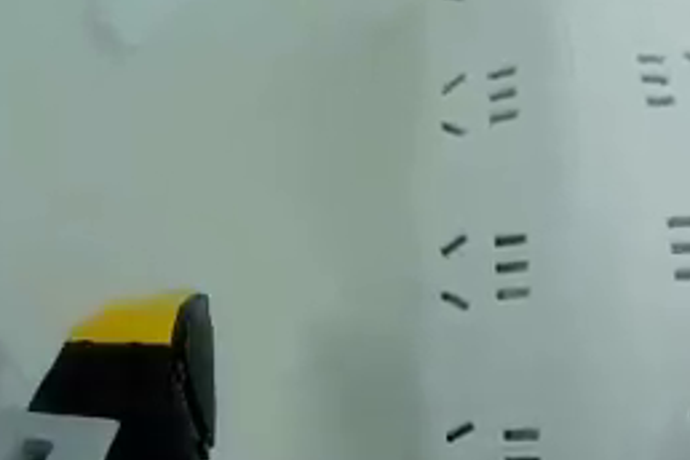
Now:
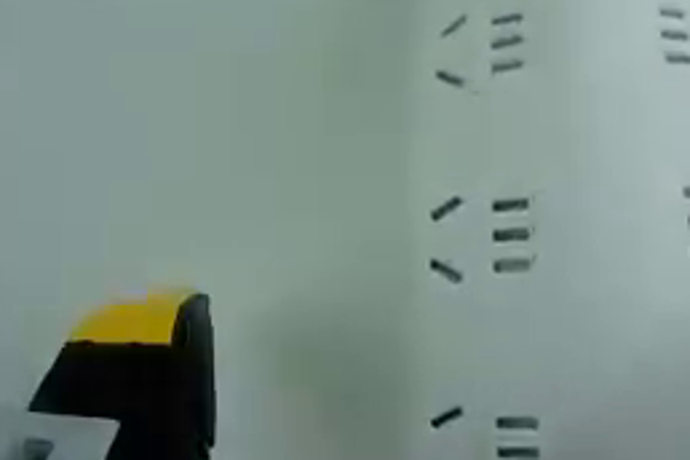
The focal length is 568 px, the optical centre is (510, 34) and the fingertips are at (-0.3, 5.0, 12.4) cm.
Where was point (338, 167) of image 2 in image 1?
[350, 211]
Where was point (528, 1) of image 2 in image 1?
[520, 56]
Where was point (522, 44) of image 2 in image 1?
[516, 95]
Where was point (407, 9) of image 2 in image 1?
[410, 67]
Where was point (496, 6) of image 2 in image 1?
[491, 62]
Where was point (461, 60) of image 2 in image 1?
[462, 112]
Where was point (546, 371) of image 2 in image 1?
[546, 388]
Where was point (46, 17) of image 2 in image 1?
[68, 78]
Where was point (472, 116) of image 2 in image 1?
[472, 162]
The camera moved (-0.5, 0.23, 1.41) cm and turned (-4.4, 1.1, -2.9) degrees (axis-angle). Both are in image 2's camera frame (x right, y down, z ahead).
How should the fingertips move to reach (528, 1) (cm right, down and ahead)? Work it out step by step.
In image 1: (520, 56)
Lens distortion: small
Without the rotation = (520, 56) rotated by (4.4, -1.1, 2.9) degrees = (509, 13)
Shift in x = 509 − 528 = -19 px
Pixels from centre = 509 − 510 = -1 px
Depth = (focal length × move right − pixels from centre × move ahead) ÷ shift = (568 × (-0.5) − (-1) × 1.41) ÷ (-19) = (-284 − (-1.41)) ÷ (-19) = -282.59 ÷ (-19) = 14.9 cm
Right of the camera = (x − centre x) × depth ÷ focal length = (528 − 510) × 14.9 ÷ 568 = 0.5 cm
Down from the camera = (y − centre y) × depth ÷ focal length = (1 − 34) × 14.9 ÷ 568 = -0.9 cm
Offset = (right, down, depth) − fingertips = (0.5, -0.9, 14.9) − (-0.3, 5.0, 12.4) = (0.8, -5.9, 2.5) cm
Would closing now pinch that exact spot? no
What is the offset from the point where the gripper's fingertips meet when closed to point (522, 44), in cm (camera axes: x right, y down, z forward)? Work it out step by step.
In image 1: (516, 95)
Lens distortion: small
Without the rotation = (516, 95) rotated by (4.4, -1.1, 2.9) degrees = (503, 51)
Shift in x = 503 − 522 = -19 px
Pixels from centre = 503 − 510 = -7 px
Depth = (focal length × move right − pixels from centre × move ahead) ÷ shift = (568 × (-0.5) − (-7) × 1.41) ÷ (-19) = (-284 − (-9.87)) ÷ (-19) = -274.13 ÷ (-19) = 14.4 cm
Right of the camera = (x − centre x) × depth ÷ focal length = (522 − 510) × 14.4 ÷ 568 = 0.3 cm
Down from the camera = (y − centre y) × depth ÷ focal length = (44 − 34) × 14.4 ÷ 568 = 0.3 cm
Offset = (right, down, depth) − fingertips = (0.3, 0.3, 14.4) − (-0.3, 5.0, 12.4) = (0.6, -4.7, 2.0) cm
Would closing now pinch that exact spot? no
